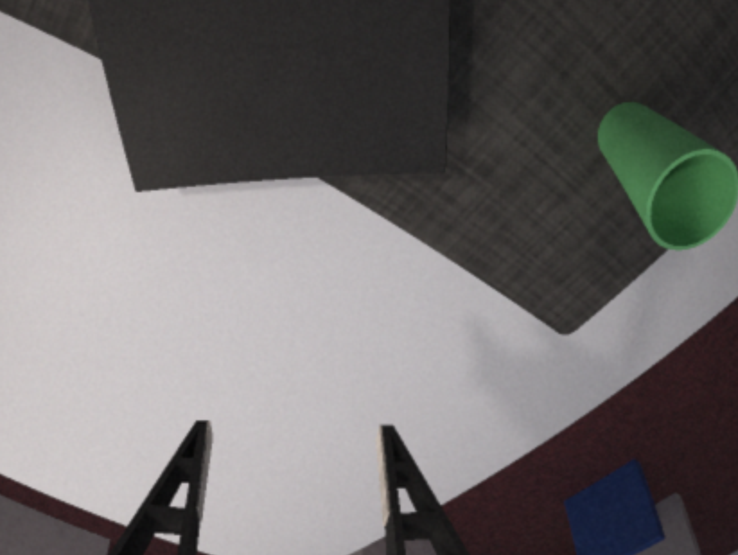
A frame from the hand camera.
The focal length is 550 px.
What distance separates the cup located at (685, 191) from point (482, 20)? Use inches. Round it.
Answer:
7 inches
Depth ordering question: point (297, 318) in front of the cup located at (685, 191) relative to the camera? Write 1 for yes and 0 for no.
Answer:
0
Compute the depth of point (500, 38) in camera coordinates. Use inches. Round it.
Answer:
12 inches
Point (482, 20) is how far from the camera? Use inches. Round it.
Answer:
12 inches
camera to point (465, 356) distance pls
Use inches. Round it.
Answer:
19 inches
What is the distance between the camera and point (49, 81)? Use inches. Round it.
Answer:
12 inches
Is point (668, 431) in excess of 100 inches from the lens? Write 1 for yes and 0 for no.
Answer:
0
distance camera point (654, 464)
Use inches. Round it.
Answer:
85 inches
